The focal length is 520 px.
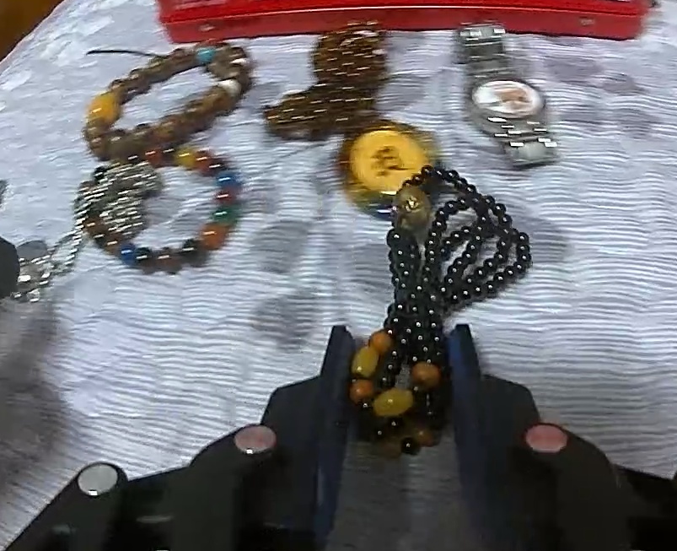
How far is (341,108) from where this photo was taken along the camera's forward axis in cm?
17.7

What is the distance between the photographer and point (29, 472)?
0.404 ft

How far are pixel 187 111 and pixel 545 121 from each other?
0.439 ft

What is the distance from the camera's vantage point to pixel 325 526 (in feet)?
0.230

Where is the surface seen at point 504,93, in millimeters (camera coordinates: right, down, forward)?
(59, -65, 170)

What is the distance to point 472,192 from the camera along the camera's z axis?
0.146m

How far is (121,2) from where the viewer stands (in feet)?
0.966

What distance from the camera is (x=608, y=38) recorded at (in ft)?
0.641

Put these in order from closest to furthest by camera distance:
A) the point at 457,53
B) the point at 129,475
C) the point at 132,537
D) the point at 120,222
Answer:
1. the point at 132,537
2. the point at 129,475
3. the point at 120,222
4. the point at 457,53

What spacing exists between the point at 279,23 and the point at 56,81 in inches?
5.28

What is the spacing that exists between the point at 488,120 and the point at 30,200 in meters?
0.185

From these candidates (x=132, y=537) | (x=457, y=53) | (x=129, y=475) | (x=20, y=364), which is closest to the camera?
(x=132, y=537)

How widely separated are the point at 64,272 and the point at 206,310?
6.1 centimetres

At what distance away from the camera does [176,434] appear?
126mm

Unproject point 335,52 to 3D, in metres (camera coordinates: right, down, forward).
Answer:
(-0.002, -0.089, 0.195)

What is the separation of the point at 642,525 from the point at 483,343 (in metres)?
0.071

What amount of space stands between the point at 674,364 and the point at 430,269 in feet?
0.231

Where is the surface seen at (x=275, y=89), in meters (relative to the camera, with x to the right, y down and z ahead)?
(-0.027, -0.076, 0.204)

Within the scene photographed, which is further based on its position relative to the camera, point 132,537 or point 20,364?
point 20,364

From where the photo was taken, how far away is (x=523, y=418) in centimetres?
8.3

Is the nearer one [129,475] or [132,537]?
[132,537]

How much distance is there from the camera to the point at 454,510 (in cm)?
10.6

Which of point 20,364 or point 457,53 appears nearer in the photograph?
point 20,364
